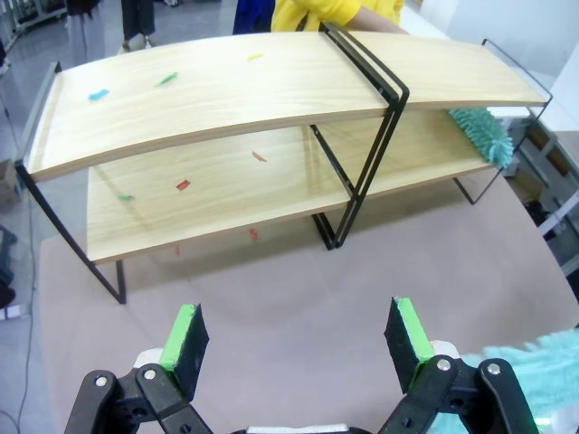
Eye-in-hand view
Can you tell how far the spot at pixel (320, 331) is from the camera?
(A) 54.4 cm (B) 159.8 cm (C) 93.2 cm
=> (A)
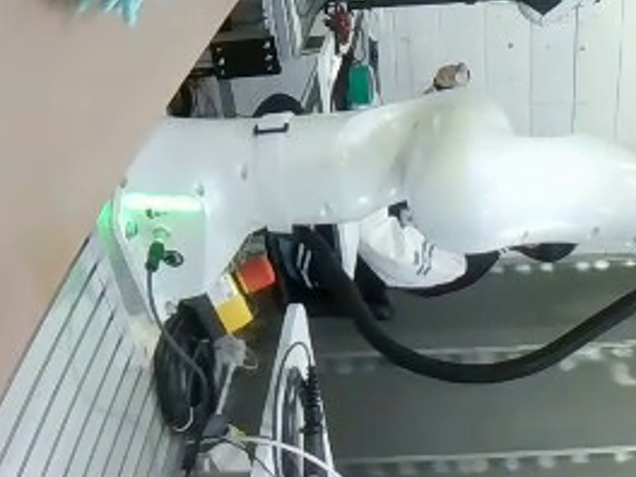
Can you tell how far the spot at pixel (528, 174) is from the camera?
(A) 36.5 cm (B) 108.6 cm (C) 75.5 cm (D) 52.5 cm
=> (C)
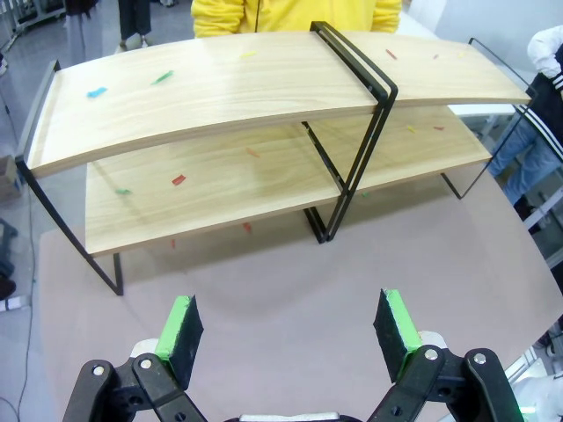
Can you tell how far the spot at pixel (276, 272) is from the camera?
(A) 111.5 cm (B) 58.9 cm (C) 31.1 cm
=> (B)
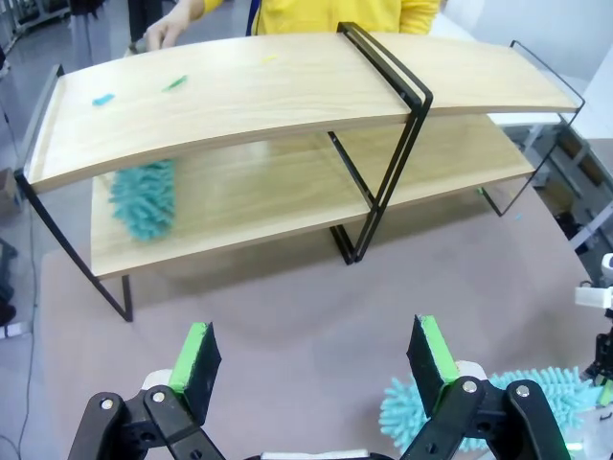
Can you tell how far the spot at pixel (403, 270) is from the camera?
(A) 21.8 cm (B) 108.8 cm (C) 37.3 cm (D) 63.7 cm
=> (D)
